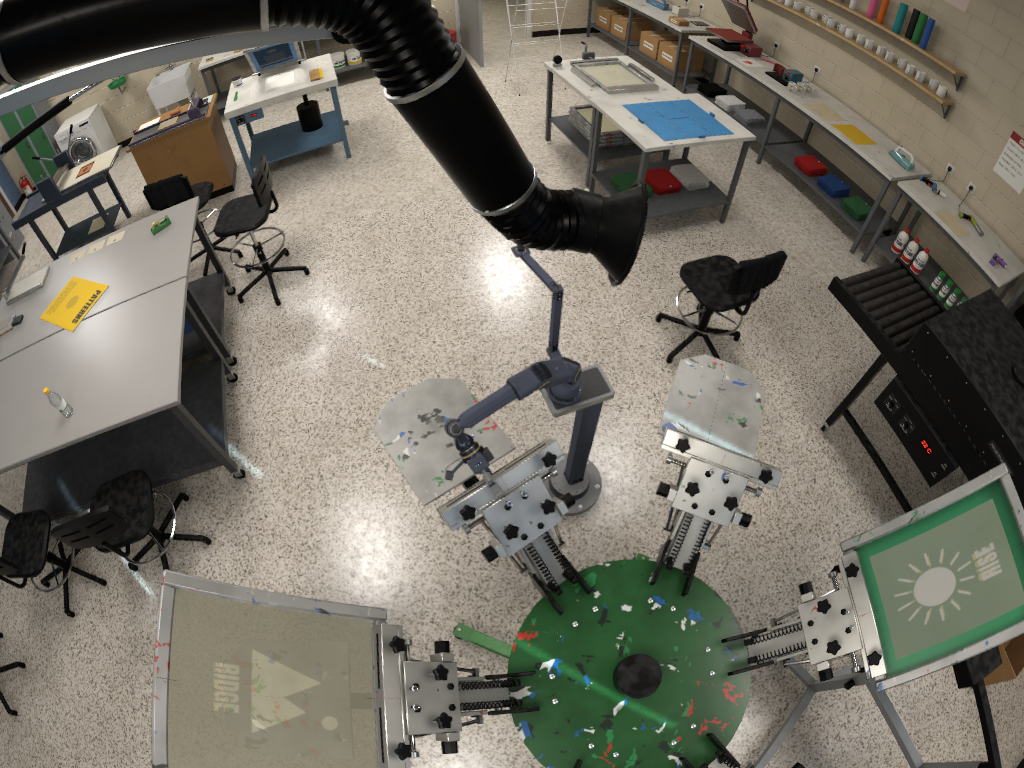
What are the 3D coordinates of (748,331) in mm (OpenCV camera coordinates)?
(1681, -373, 3453)

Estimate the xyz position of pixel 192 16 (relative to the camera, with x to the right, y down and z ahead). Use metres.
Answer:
(-0.503, -0.578, 0.572)

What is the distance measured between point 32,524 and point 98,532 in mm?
880

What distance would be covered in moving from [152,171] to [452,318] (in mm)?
3542

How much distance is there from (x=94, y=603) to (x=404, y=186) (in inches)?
162.37

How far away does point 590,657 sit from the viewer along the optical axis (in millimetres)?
1434

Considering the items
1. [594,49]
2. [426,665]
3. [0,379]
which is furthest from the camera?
[594,49]

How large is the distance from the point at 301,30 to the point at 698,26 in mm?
6294

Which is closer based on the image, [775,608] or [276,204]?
[775,608]

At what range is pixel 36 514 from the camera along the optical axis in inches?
82.13

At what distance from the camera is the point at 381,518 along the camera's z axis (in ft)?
8.919

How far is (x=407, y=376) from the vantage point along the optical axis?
3.250 meters

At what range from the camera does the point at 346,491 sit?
9.206ft

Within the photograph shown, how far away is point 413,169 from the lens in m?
4.607

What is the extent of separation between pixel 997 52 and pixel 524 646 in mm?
5165

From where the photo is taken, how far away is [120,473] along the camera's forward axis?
2.543 metres

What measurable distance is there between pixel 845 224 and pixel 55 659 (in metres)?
7.294

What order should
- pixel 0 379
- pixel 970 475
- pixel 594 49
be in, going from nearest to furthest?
pixel 970 475 < pixel 0 379 < pixel 594 49

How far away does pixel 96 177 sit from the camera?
3572 mm

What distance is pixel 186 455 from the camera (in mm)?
2628

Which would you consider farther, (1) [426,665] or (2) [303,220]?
(2) [303,220]

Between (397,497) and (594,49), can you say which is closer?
(397,497)

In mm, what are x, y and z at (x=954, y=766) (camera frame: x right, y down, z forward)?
(1746, 1509, 1126)
